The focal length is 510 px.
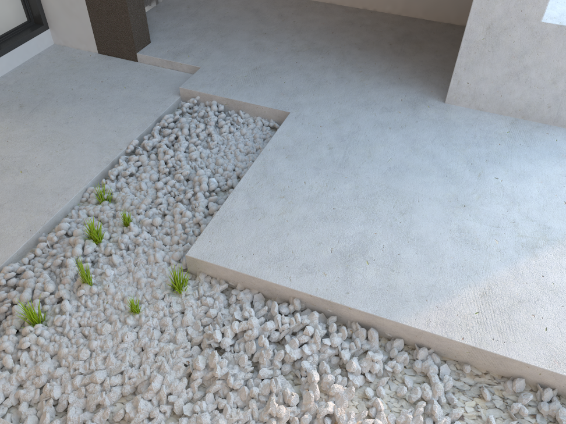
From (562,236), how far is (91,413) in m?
2.01

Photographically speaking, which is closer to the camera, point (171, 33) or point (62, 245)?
point (62, 245)

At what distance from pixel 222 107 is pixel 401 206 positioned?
127cm

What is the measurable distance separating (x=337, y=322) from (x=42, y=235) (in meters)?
1.37

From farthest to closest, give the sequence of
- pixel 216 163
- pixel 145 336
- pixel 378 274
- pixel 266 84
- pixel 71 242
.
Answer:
pixel 266 84 > pixel 216 163 > pixel 71 242 > pixel 378 274 > pixel 145 336

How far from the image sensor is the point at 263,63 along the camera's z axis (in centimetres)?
336

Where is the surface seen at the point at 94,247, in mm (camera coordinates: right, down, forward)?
(-815, 154, 2215)

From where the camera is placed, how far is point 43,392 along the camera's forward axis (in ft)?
5.61

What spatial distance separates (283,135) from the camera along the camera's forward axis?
276 cm

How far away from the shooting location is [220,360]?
71.7 inches

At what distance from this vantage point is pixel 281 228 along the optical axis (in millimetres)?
2228

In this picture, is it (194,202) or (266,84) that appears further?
(266,84)

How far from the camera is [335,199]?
238 centimetres

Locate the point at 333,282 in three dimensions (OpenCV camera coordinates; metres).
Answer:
(0.20, 0.28, 2.00)

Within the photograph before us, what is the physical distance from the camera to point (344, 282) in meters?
2.00

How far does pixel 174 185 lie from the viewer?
2.55 metres

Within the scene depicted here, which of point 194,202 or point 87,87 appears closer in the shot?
point 194,202

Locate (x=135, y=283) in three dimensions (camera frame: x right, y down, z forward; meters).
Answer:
(-0.60, 0.29, 2.08)

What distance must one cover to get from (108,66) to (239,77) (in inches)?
35.3

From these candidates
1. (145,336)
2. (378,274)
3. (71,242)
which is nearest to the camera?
(145,336)

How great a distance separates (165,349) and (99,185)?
1.10 meters

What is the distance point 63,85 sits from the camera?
3229mm

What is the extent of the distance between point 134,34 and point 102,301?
2015 mm
